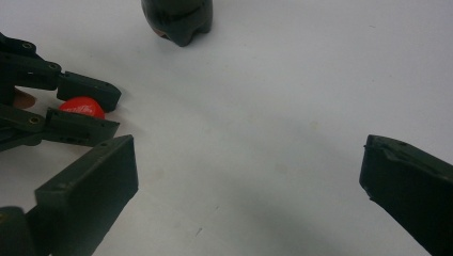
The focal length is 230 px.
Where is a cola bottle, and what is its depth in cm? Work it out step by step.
Pixel: (178, 18)
Edges: (150, 23), (211, 23)
Size in pixels = 211 - 150 = 61 px
True size ~ 5.3 cm
Distance from the camera = focal length * true size / size in pixels = 230 * 5.3 / 61 = 20.0 cm
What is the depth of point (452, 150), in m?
0.155
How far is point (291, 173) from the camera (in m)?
0.158
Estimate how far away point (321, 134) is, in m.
0.169
